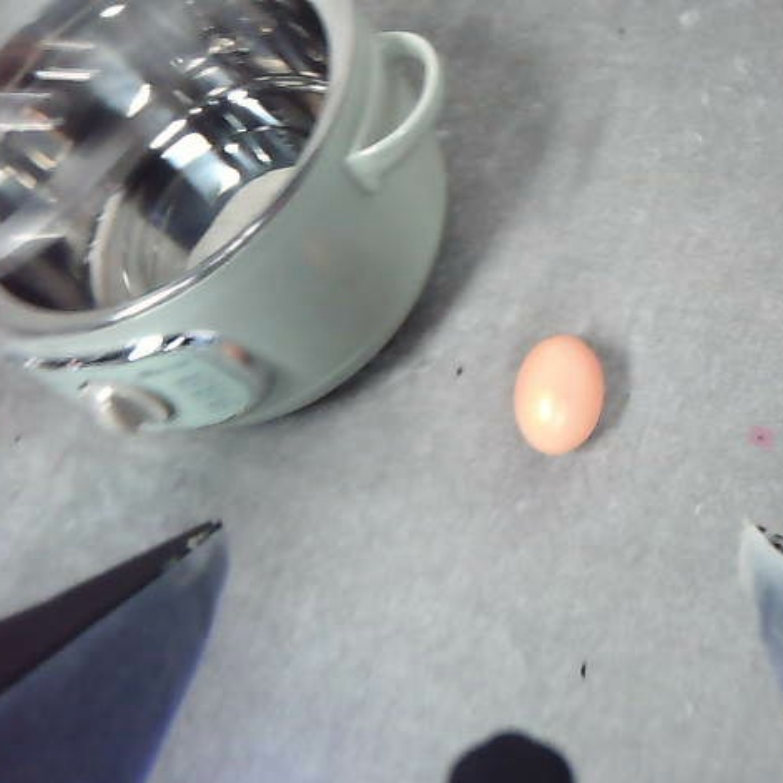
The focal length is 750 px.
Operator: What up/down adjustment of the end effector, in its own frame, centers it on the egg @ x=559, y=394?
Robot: 5.1 centimeters down
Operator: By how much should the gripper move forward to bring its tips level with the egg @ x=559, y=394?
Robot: 20.5 centimeters
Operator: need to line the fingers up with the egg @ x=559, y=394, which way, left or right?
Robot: Right
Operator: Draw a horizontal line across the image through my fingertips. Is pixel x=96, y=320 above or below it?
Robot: Above
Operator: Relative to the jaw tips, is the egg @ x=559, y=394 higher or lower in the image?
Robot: Higher
